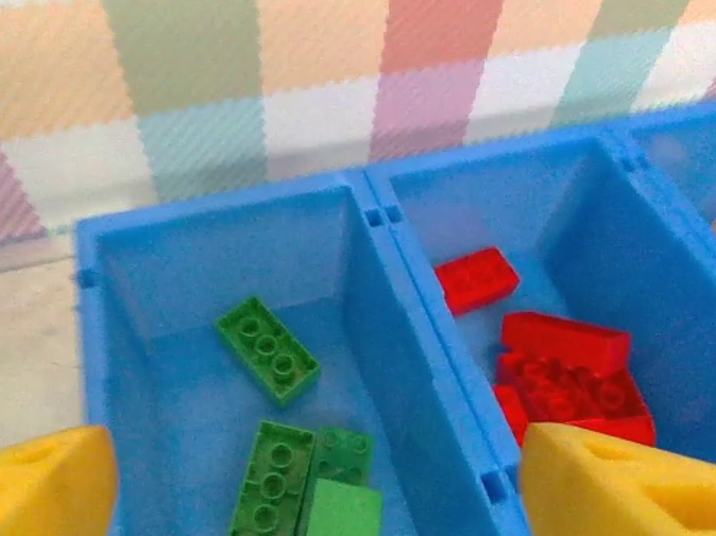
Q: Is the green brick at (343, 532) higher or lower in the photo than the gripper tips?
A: lower
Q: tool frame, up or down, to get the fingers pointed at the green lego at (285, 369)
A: down
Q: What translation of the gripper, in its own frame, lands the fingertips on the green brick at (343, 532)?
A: right 0.5 inches, down 5.9 inches and forward 3.8 inches
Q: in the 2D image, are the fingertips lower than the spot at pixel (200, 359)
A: yes
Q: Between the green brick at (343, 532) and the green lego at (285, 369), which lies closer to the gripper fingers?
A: the green brick
